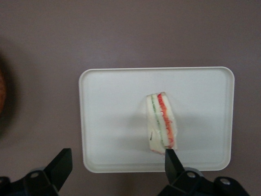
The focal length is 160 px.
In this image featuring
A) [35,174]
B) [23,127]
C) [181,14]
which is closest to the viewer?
[35,174]

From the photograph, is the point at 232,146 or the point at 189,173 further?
the point at 232,146

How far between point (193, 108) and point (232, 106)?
99mm

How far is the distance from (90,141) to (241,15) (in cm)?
48.7

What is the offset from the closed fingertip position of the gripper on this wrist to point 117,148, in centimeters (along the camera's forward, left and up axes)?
(24.9, 2.5, -7.3)

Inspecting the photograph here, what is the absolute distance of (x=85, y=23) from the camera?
384 mm

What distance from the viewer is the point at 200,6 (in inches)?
14.91

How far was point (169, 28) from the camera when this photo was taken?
0.384m

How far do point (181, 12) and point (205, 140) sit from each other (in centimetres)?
32.5

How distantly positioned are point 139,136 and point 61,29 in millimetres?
330

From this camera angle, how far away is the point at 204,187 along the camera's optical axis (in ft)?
0.323

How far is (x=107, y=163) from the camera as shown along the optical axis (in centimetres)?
41.6

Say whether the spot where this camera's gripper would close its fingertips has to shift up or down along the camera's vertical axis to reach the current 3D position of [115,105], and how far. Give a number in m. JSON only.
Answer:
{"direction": "up", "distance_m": 0.040}

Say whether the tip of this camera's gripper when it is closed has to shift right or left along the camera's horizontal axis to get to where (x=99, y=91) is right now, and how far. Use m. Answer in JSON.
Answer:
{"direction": "left", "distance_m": 0.068}

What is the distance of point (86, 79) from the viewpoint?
0.394m

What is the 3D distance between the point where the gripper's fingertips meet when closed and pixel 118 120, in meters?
0.243

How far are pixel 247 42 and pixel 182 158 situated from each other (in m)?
0.332

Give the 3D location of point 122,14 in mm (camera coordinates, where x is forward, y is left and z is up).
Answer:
(382, 21, 209)

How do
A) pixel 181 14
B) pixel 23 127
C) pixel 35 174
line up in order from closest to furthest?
pixel 35 174 → pixel 181 14 → pixel 23 127

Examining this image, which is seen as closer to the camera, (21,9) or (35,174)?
(35,174)

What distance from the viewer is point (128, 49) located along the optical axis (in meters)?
0.390

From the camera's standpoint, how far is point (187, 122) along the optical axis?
15.94 inches

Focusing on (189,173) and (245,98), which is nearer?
(189,173)

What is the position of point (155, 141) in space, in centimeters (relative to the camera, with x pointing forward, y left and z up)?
(39.0, -5.8, -10.1)

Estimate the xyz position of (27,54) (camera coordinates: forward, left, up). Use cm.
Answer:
(39.2, 26.1, 11.4)

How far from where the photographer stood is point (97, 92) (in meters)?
0.398

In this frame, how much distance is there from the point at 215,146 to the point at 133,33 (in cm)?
35.5
